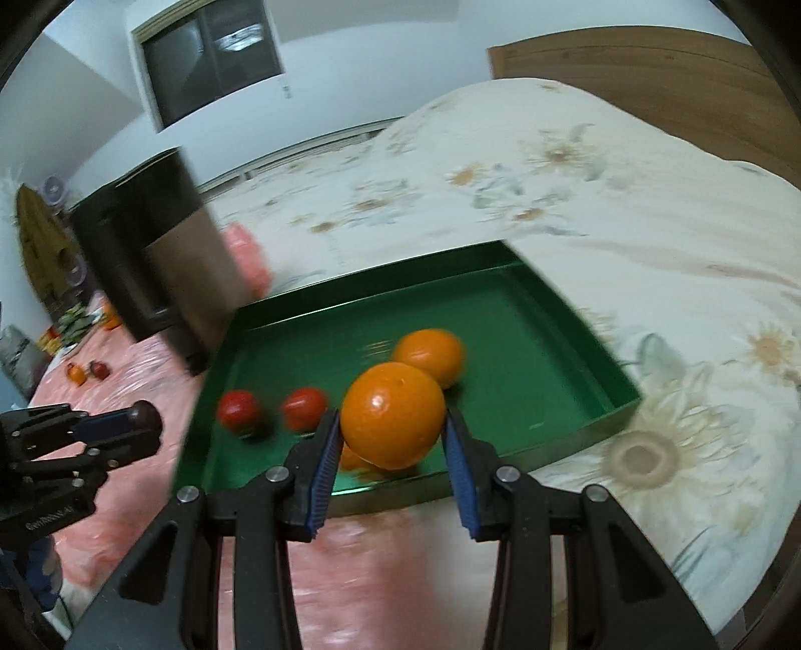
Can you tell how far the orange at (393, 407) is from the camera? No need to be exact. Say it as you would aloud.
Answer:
Ten centimetres
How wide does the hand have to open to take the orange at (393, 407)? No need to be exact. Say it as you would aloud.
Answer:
Four centimetres
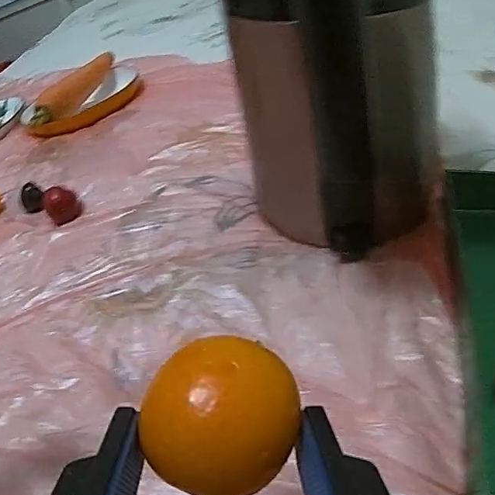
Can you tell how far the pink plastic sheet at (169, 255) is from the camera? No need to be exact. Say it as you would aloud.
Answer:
Thirty-two centimetres
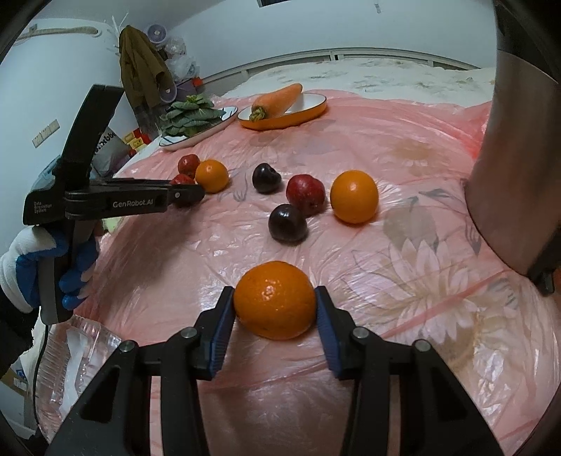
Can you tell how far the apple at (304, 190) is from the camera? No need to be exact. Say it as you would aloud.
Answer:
Sixteen centimetres
